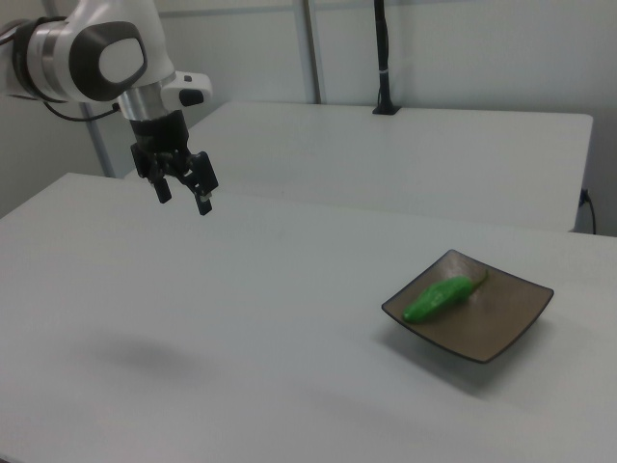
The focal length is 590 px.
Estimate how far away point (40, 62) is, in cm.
69.2
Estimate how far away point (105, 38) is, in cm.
68.7
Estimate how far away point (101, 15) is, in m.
0.700
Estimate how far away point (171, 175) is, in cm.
89.2
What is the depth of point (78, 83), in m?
0.683
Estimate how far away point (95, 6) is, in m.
0.702
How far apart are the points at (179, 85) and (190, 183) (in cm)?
14.8
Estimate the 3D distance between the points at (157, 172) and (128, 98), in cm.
14.5
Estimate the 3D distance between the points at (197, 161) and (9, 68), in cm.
26.1
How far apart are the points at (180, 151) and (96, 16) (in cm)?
22.0
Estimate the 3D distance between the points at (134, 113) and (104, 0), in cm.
15.1
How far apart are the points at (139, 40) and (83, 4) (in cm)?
7.5
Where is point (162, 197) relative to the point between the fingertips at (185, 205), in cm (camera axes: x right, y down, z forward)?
-4.0, -1.5, 1.3
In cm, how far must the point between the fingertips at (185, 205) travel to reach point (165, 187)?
4.9
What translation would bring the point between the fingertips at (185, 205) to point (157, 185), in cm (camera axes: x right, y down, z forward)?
-4.5, -3.2, 0.0
